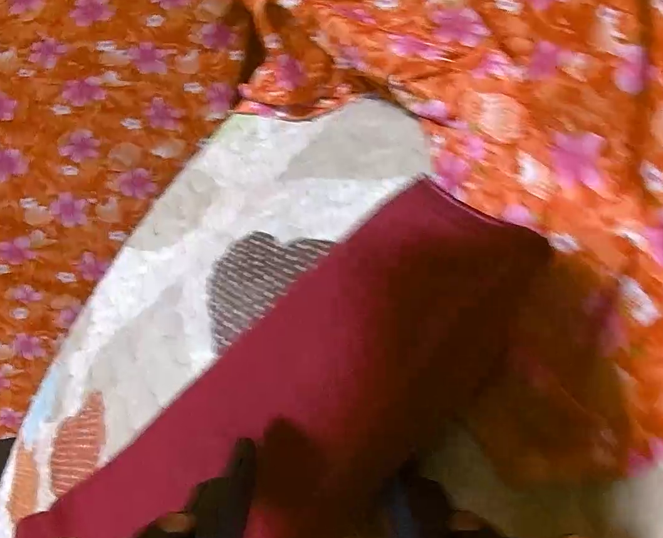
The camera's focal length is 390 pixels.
What depth would a depth sensor at the camera report for point column 469, row 502?
1) 2.2cm 2) 9.0cm 3) 1.1cm 4) 4.4cm
Answer: 2
What's the camera depth reading for point column 289, row 483?
1) 5.1cm 2) 22.3cm 3) 10.6cm
Answer: 3
Depth estimate for point column 539, row 310, please.
1) 10.9cm 2) 5.6cm 3) 21.4cm
Answer: 1
From where this photo was taken, how far away is point column 291, row 452?
1) 6.8cm 2) 11.2cm 3) 18.4cm 4) 30.2cm
Answer: 2
Distance of point column 299, row 84 from camera < 40cm?
1) No 2) Yes
Answer: 2
Quick one: depth of point column 206, row 81?
1) 15.3cm 2) 8.0cm 3) 29.2cm 4) 4.2cm
Answer: 3
Let me know the depth of point column 440, row 262.
1) 7.3cm 2) 4.3cm 3) 12.4cm
Answer: 3
